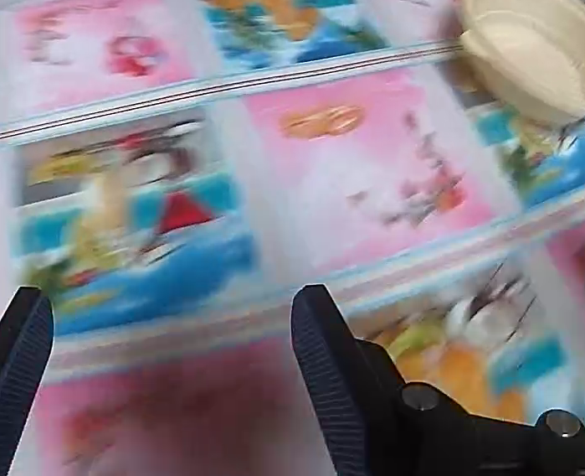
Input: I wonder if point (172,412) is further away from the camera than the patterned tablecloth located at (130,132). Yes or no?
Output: no
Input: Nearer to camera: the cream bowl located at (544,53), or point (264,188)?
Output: point (264,188)
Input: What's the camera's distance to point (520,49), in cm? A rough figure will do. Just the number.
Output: 37
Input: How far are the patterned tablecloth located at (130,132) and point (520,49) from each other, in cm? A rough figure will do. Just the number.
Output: 31
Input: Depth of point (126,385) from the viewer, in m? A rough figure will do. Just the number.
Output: 0.22
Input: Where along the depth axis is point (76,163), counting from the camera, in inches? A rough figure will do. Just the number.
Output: 11
